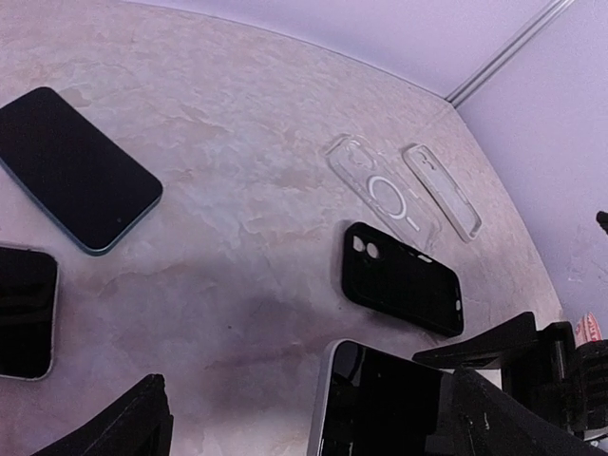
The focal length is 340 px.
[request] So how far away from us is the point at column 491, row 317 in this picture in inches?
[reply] 14.3
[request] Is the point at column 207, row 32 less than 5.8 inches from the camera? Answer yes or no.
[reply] no
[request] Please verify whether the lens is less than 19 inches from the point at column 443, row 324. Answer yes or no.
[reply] yes
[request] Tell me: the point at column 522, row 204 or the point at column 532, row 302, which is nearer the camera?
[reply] point at column 532, row 302
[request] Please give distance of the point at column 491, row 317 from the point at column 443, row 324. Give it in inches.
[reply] 4.8
